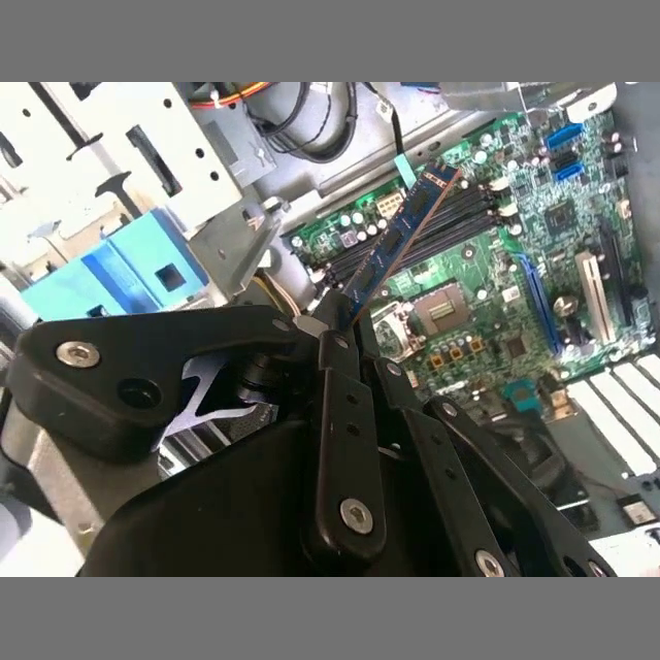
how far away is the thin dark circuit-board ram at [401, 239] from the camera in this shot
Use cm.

13.9

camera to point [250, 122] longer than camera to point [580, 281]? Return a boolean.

False

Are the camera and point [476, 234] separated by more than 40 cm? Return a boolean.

False

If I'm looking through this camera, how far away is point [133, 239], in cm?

17.3

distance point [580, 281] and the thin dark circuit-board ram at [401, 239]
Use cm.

27.2

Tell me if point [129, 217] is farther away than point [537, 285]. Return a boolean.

False

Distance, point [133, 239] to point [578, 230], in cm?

31.8

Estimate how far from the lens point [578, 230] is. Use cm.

31.8

